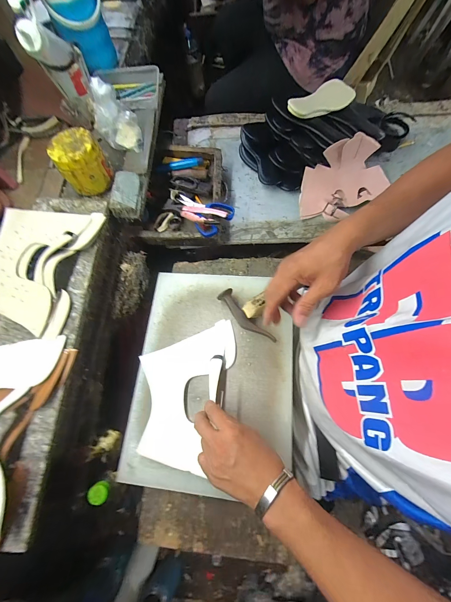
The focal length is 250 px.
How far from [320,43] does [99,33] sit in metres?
0.647

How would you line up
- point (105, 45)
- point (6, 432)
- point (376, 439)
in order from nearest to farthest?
1. point (376, 439)
2. point (6, 432)
3. point (105, 45)

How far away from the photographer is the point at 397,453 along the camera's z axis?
0.807 feet

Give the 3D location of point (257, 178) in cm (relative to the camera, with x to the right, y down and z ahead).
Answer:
(9.3, -36.0, 74.5)

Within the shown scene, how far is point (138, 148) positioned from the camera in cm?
59.2

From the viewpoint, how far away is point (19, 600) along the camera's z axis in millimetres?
562

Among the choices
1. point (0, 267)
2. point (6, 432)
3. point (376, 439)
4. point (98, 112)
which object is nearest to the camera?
point (376, 439)

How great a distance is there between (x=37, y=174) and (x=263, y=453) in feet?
2.399

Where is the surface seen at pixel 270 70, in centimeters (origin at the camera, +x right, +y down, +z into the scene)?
(14.3, -74.0, 81.3)

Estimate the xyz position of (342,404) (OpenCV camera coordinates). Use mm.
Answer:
(149, 132, 323)

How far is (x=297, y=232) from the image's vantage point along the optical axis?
678mm

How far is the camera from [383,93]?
1.696m

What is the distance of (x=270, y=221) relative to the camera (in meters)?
0.699

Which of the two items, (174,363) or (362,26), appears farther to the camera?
(362,26)

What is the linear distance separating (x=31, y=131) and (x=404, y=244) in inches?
33.06

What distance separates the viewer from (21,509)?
0.350 m

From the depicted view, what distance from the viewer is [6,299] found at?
0.439 meters

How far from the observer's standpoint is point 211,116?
0.831 meters

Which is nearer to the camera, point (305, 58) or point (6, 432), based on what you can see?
point (6, 432)

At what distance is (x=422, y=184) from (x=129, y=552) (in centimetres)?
112.8

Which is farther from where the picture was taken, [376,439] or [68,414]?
[68,414]

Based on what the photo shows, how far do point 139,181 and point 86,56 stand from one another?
368mm

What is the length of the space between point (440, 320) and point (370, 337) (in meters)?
0.081
